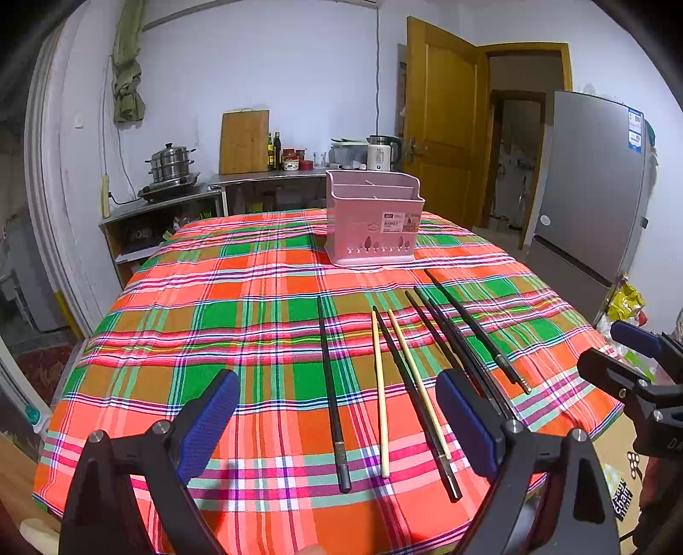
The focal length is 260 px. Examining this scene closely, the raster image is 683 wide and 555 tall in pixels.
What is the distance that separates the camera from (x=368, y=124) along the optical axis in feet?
5.435

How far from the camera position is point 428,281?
383mm

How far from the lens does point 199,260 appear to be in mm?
420

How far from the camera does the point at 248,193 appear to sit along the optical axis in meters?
1.534

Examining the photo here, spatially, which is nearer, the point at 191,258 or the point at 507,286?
the point at 507,286

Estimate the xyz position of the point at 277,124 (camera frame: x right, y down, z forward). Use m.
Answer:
(-0.417, -1.180, 1.464)

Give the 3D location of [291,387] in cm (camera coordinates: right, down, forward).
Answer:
(-4.2, 7.9, 22.1)

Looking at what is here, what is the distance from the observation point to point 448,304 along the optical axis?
0.334m

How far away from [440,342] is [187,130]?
1885mm

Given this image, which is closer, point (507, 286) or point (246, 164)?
point (507, 286)

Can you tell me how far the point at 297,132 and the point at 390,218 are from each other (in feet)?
5.196

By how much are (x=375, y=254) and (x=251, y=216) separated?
0.424m

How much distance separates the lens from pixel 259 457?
0.531ft

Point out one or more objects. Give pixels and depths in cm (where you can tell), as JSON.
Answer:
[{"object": "kettle", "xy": [380, 154], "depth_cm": 137.7}, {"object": "plaid tablecloth", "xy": [214, 316], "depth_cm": 29.7}, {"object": "fridge", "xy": [593, 184]}, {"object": "pink utensil basket", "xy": [374, 218], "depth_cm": 38.3}, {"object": "cutting board", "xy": [243, 141], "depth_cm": 141.2}, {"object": "wooden door", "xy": [440, 128], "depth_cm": 147.9}]

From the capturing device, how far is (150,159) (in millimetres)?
1236

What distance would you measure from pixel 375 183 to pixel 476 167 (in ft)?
6.285

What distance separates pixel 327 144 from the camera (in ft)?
5.419
